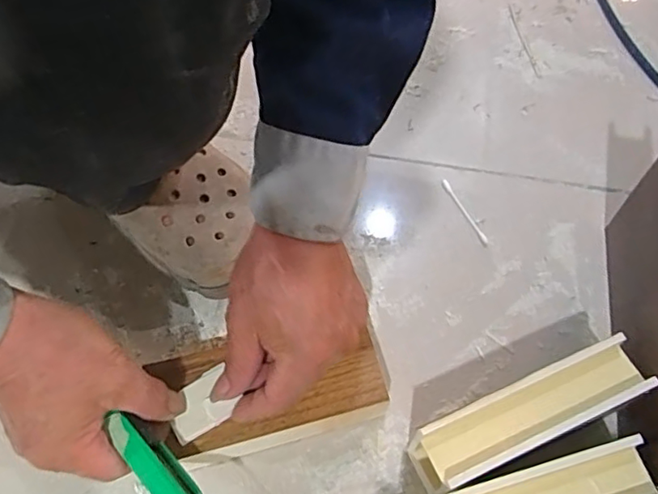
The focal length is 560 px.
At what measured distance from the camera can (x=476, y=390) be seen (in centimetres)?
42.9

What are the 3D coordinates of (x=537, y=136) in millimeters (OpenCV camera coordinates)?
(209, -110, 562)

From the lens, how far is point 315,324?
32.9cm

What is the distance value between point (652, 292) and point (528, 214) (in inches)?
5.41

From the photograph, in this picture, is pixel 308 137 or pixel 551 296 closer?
pixel 308 137

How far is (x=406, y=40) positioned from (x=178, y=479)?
28.5 cm

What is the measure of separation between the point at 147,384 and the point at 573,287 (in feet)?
1.14

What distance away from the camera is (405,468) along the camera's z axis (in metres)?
0.40

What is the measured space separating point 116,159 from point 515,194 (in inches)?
17.19

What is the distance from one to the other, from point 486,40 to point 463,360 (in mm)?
378

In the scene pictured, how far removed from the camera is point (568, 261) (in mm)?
489

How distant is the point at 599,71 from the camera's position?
60.3cm

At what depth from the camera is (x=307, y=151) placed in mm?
320

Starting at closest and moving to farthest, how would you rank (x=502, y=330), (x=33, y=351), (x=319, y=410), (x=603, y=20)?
(x=33, y=351) < (x=319, y=410) < (x=502, y=330) < (x=603, y=20)

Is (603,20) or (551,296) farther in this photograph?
(603,20)

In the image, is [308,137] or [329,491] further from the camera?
[329,491]

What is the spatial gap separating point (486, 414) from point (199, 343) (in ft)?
0.74

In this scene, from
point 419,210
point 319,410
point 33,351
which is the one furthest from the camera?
point 419,210

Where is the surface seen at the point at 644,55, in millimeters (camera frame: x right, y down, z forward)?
(340, -205, 604)

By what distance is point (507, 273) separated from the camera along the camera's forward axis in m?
0.48

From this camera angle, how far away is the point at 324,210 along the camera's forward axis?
1.077 ft

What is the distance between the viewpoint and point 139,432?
0.34 m

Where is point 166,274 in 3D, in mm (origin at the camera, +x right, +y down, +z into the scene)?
(-136, 24, 479)
